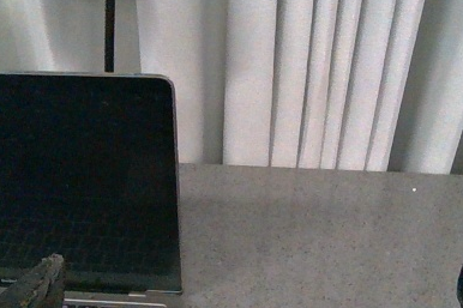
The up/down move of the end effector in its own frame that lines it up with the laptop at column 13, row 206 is 5.9 inches down.
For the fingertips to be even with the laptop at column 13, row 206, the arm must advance 9.2 inches.
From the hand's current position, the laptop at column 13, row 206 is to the left.
